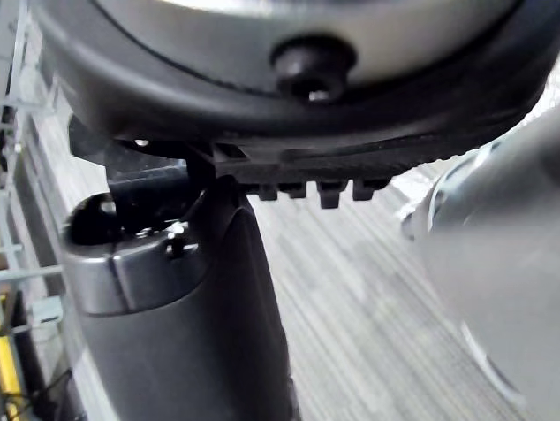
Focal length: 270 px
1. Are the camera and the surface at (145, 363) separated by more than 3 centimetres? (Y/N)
Y
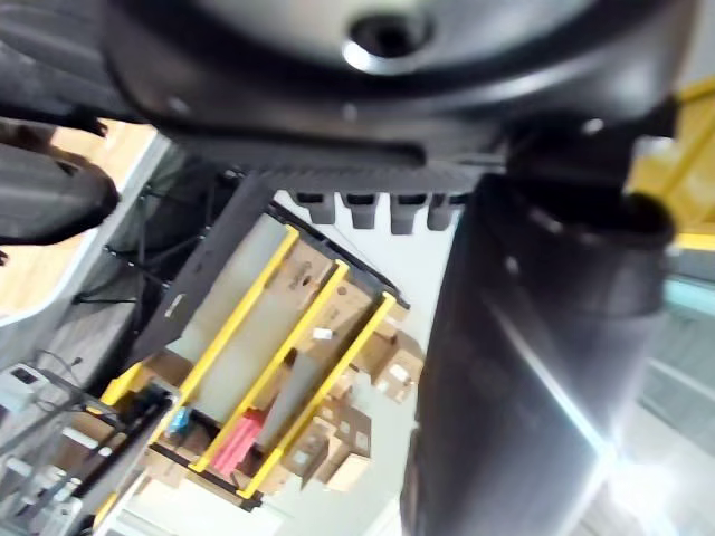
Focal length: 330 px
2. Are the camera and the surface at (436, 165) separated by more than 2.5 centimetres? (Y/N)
Y
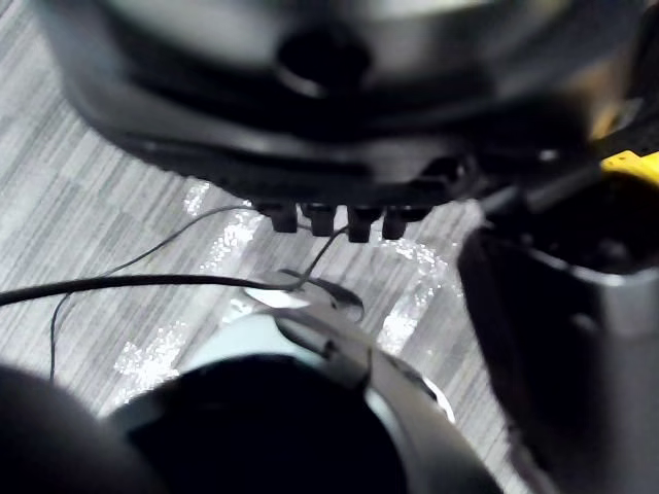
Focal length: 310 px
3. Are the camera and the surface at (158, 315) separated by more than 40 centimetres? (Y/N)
Y
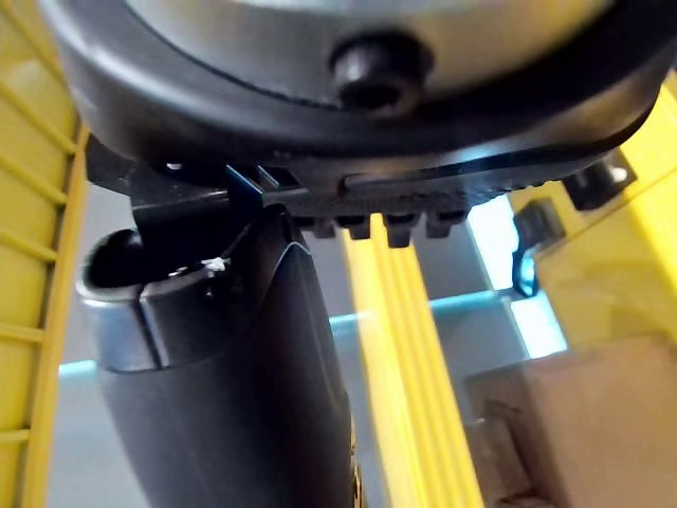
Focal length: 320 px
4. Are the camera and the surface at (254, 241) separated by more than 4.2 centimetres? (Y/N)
Y
